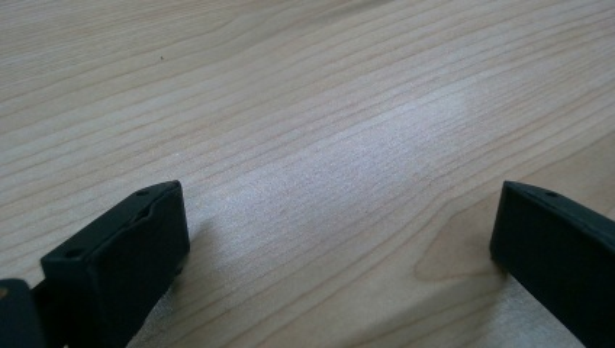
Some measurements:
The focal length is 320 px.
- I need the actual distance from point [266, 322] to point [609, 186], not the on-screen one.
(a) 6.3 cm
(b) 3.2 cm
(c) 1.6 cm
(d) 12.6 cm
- d
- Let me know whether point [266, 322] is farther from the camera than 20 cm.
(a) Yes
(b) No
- b
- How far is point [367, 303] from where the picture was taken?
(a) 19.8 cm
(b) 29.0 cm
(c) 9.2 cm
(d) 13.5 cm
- c
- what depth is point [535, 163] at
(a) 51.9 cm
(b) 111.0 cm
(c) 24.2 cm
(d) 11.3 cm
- d
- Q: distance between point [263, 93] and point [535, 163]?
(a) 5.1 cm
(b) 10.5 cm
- b
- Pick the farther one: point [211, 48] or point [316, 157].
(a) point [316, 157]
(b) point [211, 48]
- b
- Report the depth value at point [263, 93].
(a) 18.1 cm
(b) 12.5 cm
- b
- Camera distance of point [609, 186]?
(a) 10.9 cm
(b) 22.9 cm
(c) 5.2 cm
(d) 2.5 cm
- a
